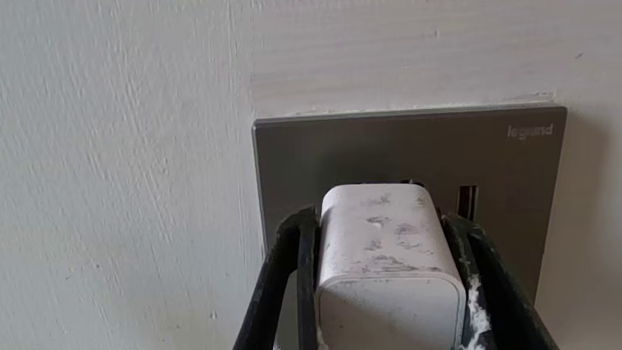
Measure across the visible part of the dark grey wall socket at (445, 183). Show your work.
Physical span ~ 8.7 cm
Edge pixels: (255, 151), (551, 202)
Span in pixels = sqrt((551 - 255)**2 + (202 - 151)**2) = 300 px
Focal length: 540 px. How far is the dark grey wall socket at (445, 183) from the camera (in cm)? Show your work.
Distance = focal length * physical span / span in pixels = 540 * 8.7 / 300 = 15.7 cm
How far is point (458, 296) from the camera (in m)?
0.095
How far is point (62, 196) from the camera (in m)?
0.152
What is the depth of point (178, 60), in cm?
13.8
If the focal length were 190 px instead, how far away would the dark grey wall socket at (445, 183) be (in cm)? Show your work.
Distance = focal length * physical span / span in pixels = 190 * 8.7 / 300 = 5.5 cm
